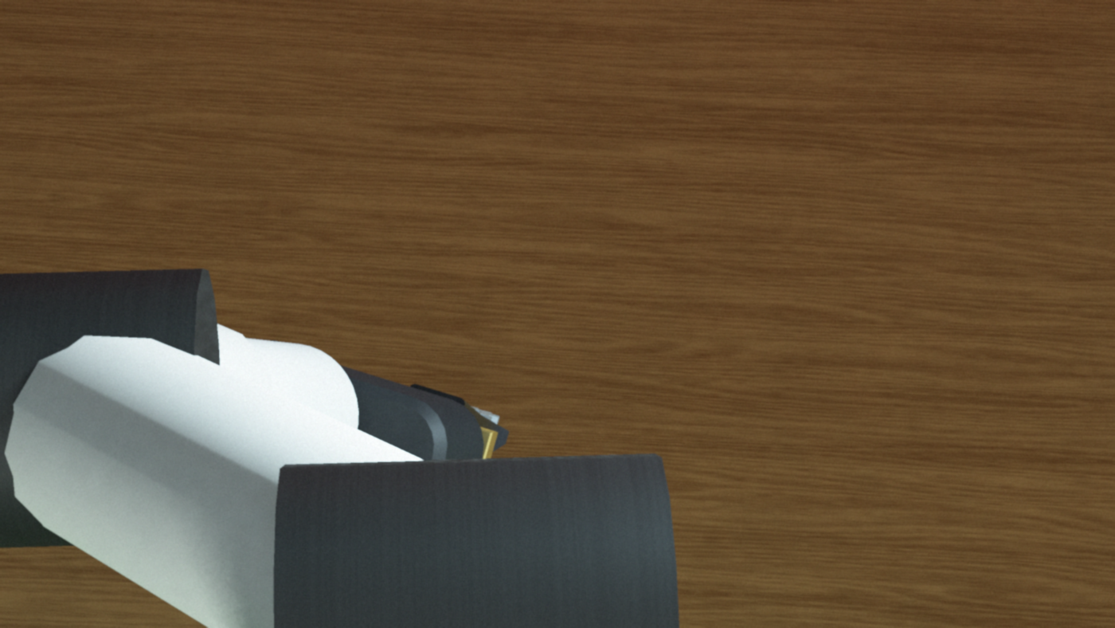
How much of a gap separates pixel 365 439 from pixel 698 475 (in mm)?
1523

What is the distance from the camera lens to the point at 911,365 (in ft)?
6.739

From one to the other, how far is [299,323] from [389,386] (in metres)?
1.397

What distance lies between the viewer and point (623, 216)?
2.160 meters

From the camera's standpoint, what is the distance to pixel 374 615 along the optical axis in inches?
15.87

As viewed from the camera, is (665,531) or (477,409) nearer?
(665,531)

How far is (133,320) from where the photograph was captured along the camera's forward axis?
1.720 ft

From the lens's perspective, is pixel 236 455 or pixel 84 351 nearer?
pixel 236 455

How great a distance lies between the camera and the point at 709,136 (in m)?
2.227

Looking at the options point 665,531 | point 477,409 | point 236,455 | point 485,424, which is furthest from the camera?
point 477,409

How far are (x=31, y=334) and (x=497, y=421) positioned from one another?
30.8cm

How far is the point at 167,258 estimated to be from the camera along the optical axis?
211.5 cm

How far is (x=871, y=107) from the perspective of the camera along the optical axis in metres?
2.257

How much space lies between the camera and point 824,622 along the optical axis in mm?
1883

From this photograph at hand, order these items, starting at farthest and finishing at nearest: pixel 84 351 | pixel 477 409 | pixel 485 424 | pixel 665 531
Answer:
pixel 477 409 → pixel 485 424 → pixel 84 351 → pixel 665 531

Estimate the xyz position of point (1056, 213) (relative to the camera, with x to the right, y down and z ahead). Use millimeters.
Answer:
(464, -93, 2173)

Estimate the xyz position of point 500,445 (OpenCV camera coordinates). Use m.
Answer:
(-0.020, 0.045, 0.800)

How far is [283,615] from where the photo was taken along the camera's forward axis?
0.402 m

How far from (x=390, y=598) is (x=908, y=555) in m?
1.562

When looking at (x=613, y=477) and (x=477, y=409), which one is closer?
(x=613, y=477)

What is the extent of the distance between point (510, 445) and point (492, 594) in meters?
1.586

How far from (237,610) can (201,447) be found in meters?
0.036

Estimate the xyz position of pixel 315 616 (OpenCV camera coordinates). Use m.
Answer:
(-0.042, 0.052, 0.403)
